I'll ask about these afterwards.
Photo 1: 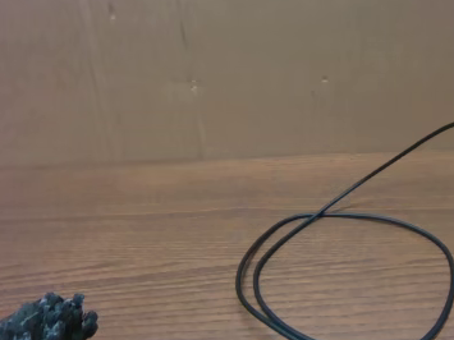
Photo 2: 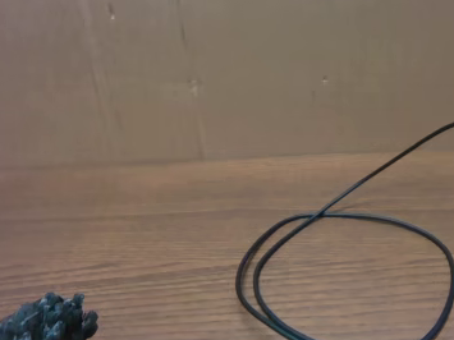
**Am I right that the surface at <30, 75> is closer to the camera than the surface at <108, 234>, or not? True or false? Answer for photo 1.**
false

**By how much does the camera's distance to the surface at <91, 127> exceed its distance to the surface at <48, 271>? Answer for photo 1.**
about 0.23 metres

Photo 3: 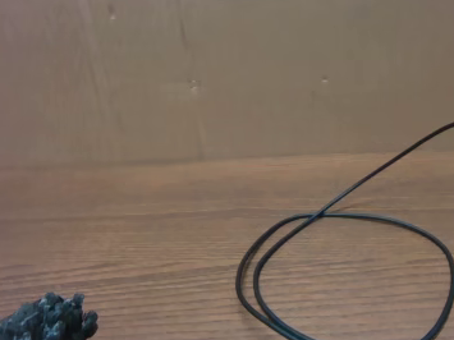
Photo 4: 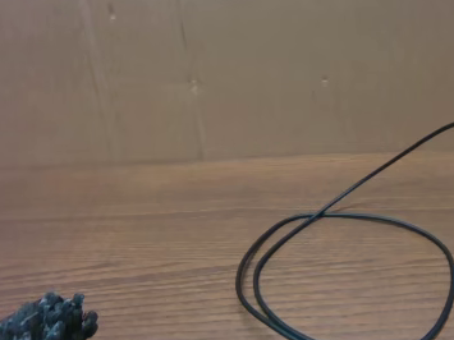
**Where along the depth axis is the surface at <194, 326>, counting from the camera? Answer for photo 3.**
about 0.35 metres

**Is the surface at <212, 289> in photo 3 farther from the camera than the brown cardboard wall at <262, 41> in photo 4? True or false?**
false

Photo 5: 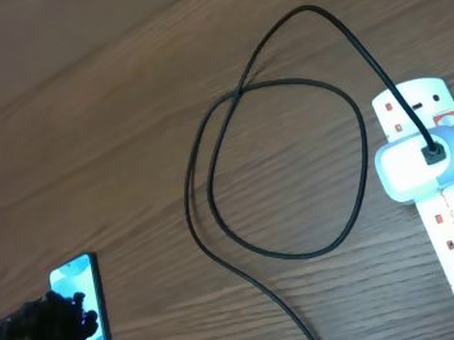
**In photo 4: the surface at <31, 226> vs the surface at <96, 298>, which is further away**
the surface at <31, 226>

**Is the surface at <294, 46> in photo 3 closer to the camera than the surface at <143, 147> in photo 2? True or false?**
true

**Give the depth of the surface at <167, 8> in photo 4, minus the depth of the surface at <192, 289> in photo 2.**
0.19 metres

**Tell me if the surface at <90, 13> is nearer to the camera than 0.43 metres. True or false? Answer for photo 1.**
false

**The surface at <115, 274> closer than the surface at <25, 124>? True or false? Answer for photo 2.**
true

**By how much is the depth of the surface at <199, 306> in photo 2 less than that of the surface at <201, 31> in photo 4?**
0.21 metres

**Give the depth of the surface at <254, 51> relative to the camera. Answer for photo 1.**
about 0.58 metres

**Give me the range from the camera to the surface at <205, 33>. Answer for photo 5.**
about 0.52 metres

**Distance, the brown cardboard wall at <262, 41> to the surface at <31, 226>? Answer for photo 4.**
about 0.38 metres

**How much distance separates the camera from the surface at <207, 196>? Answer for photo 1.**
about 0.56 metres

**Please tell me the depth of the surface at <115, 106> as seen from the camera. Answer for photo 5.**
about 0.58 metres

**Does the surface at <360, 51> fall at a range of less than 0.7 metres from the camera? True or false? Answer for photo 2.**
true

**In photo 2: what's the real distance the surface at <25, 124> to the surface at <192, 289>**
about 0.46 metres

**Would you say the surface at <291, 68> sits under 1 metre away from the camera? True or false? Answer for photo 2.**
true

